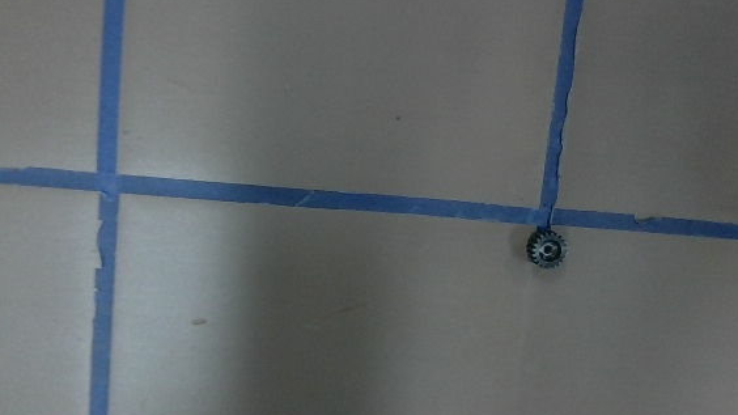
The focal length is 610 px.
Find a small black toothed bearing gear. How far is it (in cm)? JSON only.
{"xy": [546, 245], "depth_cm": 35.3}
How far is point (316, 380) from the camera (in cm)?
35.3
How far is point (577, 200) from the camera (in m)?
0.36
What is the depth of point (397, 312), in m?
0.35
